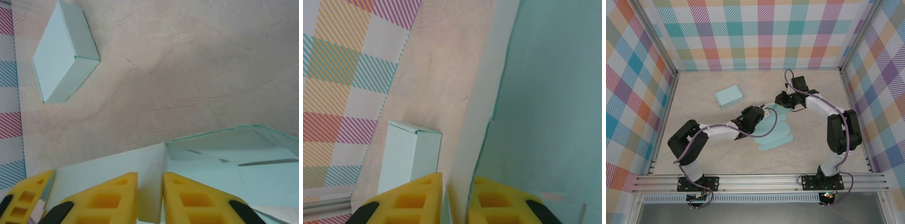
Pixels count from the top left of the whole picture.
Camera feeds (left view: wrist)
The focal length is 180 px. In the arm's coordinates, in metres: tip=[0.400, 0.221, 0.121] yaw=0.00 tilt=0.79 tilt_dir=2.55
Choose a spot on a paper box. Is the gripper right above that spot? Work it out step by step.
Paper box: pixel (233, 163)
Going straight down, the gripper lands at: (150, 181)
Offset right in the image ≈ 0.015 m
Offset up in the image ≈ -0.013 m (measured in the arm's xy plane; from this camera angle, the point appears above the landing spot)
Image right, in the arm's axes = (cos(yaw), sin(yaw)) = (cos(0.00), sin(0.00)) = (1.000, 0.000)
Image up, in the arm's axes = (-sin(yaw), cos(yaw)) = (0.000, 1.000)
Move = offset right · image right + offset up · image up = 0.015 · (1.000, 0.000) + (-0.013) · (0.000, 1.000) = (0.015, -0.013) m
Target = tip + move = (0.400, 0.221) + (0.015, -0.013) = (0.415, 0.208) m
Length of the move = √(0.015² + (-0.013)²) = 0.01985 m
Lined up (within 0.02 m)? 0.01985 < 0.02, so yes
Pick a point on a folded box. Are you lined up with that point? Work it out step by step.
Folded box: pixel (65, 58)
Going straight down, the gripper lands at: (150, 181)
Offset right in the image ≈ -0.217 m
Offset up in the image ≈ 0.108 m
Image right, in the arm's axes = (cos(yaw), sin(yaw)) = (cos(0.00), sin(0.00)) = (1.000, 0.000)
Image up, in the arm's axes = (-sin(yaw), cos(yaw)) = (0.000, 1.000)
Move = offset right · image right + offset up · image up = -0.217 · (1.000, 0.000) + 0.108 · (0.000, 1.000) = (-0.217, 0.108) m
Target = tip + move = (0.400, 0.221) + (-0.217, 0.108) = (0.183, 0.329) m
Length of the move = √((-0.217)² + 0.108²) = 0.242 m
Lined up (within 0.02 m)? 0.242 ≥ 0.02, so no
